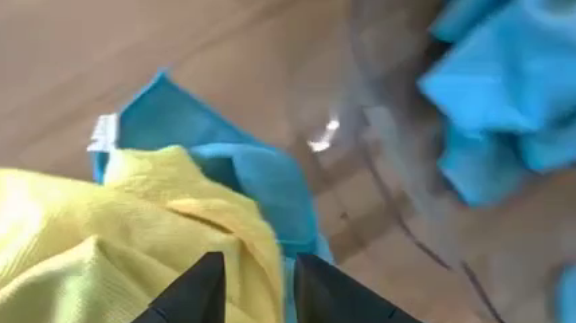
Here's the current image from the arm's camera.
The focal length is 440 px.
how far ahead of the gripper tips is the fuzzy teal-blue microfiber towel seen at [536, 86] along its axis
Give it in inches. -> In the pointing direction, the distance still to close between the jaws and the fuzzy teal-blue microfiber towel seen at [536, 86] is 4.9 in.
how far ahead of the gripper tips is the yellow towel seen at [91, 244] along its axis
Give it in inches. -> In the pointing direction, the distance still to close between the jaws and the yellow towel seen at [91, 244] is 2.5 in.
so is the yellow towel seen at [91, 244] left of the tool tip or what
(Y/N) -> Y
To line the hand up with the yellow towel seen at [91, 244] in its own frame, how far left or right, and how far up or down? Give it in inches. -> The in-plane displacement from the gripper axis to the yellow towel seen at [91, 244] amounts to 2.5 in to the left and 0.9 in down.
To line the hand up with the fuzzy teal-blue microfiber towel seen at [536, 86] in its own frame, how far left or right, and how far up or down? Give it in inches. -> To line the gripper up with the fuzzy teal-blue microfiber towel seen at [536, 86] in its own frame, it should move 5.7 in to the right and 1.4 in up.
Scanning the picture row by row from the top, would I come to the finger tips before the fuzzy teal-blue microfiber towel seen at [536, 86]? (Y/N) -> N.
